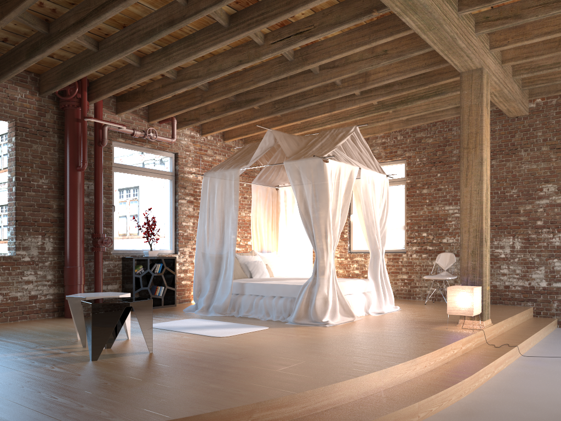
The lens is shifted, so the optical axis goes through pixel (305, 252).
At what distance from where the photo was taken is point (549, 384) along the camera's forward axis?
4.41 meters

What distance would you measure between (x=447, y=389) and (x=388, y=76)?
4644mm

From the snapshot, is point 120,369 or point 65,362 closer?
point 120,369

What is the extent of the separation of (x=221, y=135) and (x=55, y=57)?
3656 millimetres

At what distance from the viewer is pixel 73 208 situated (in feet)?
22.2

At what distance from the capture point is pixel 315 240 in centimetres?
617

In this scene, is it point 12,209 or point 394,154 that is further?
point 394,154

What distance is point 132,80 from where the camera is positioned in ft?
21.0

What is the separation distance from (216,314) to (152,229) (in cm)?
203

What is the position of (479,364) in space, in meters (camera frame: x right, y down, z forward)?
(1.66, 1.06, 4.57)

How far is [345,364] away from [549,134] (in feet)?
19.5

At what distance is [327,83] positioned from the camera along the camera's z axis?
24.2ft

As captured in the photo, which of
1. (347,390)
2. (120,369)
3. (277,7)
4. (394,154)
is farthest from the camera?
(394,154)

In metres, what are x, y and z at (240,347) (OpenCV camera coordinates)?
(-0.61, 0.91, 4.64)

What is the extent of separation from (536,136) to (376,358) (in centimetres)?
561

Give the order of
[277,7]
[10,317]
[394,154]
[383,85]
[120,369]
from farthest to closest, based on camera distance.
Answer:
1. [394,154]
2. [383,85]
3. [10,317]
4. [277,7]
5. [120,369]

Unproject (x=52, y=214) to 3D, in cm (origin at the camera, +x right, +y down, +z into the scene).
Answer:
(-356, -53, 681)

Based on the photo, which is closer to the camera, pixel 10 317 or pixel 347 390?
pixel 347 390

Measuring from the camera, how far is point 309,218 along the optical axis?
6.33 meters

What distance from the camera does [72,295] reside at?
4816 mm

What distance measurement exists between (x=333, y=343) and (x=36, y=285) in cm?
441

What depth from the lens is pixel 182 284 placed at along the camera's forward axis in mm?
8677

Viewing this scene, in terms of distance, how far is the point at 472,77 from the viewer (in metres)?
5.87
